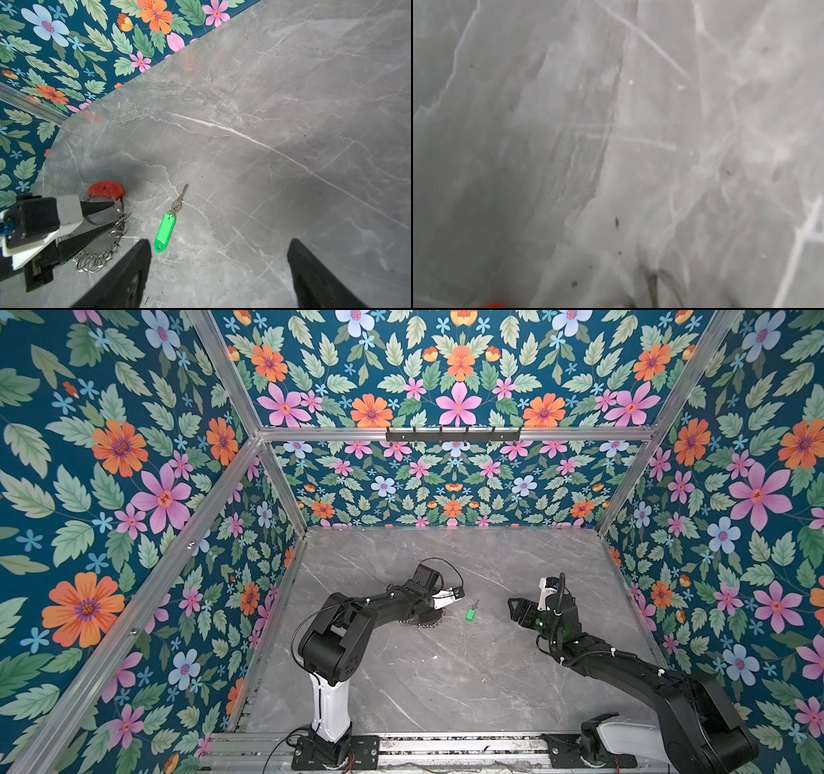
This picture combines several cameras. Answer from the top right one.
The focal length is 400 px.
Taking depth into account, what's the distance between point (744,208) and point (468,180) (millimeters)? 79 mm
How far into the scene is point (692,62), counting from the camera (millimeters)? 99 mm
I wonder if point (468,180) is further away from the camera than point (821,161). yep
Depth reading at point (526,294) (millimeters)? 114 mm
